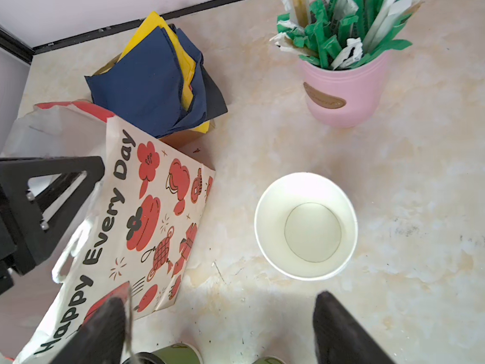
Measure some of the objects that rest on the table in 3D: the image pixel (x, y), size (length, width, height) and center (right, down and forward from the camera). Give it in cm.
- white paper cup: [305, 226]; [9.0, 8.9, 15.6]; [8.0, 4.9, 35.3] cm

